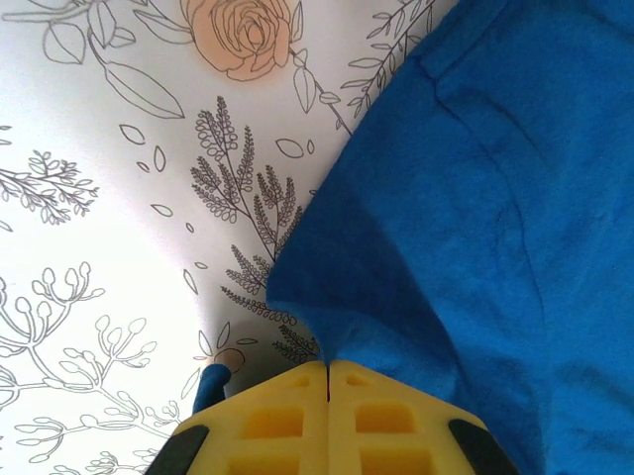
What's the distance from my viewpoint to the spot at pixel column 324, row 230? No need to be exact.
127 mm.
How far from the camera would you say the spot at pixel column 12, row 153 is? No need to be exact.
93 mm.
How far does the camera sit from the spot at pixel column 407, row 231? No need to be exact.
132 mm.
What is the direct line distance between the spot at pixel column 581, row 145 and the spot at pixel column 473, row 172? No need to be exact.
43 mm.
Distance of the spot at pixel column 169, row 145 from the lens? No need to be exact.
104 mm.
